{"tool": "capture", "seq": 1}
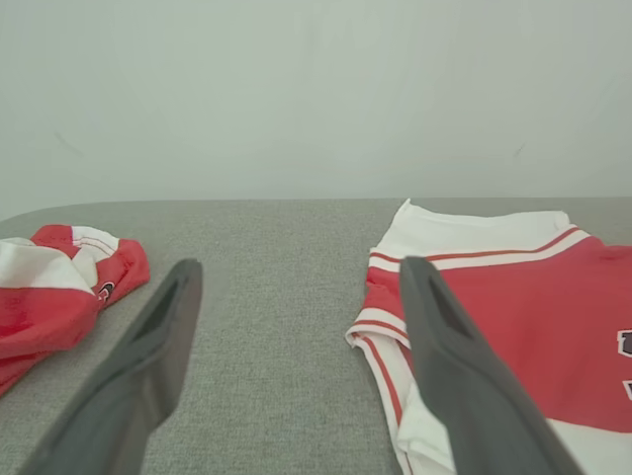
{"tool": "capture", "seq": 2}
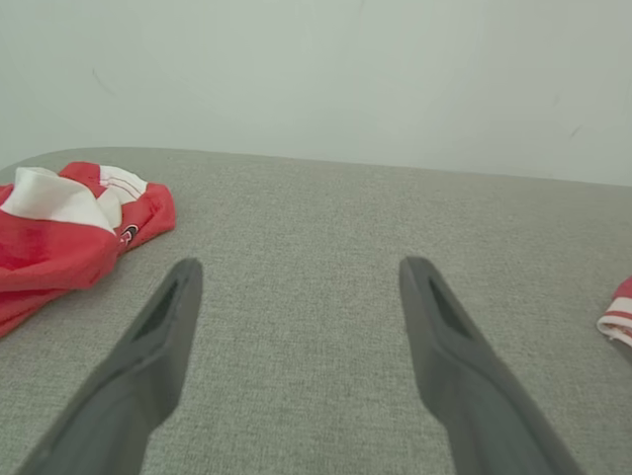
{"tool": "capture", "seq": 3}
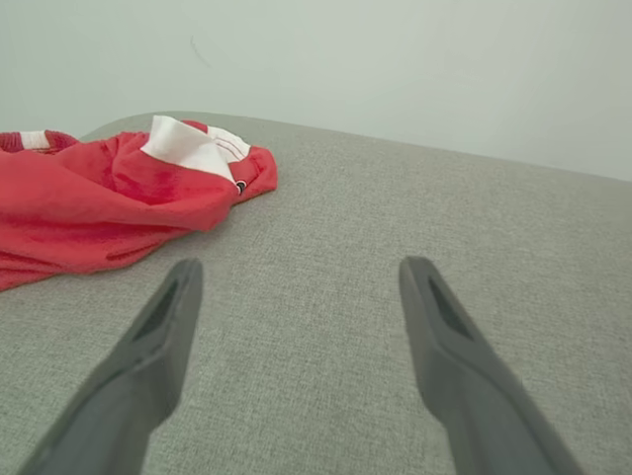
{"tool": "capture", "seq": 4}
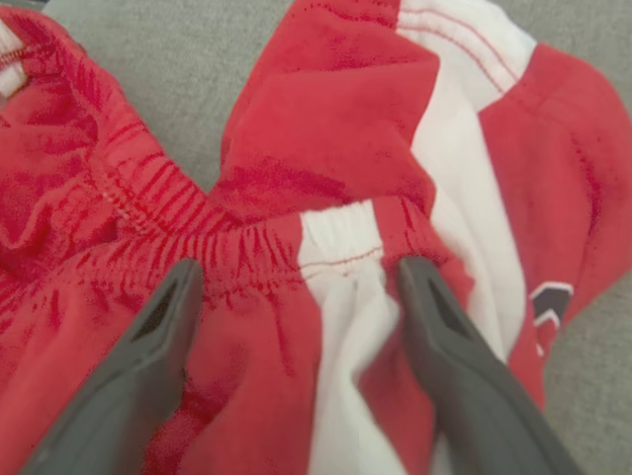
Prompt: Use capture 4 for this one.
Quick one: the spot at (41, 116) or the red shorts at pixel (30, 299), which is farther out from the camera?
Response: The spot at (41, 116)

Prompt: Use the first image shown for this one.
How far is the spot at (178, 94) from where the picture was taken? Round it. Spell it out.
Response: Twenty-three inches

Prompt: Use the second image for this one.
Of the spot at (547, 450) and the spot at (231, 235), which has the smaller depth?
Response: The spot at (547, 450)

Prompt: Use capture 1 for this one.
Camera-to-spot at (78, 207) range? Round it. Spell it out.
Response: Twenty inches

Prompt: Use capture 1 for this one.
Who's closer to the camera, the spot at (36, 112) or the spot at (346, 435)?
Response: The spot at (346, 435)

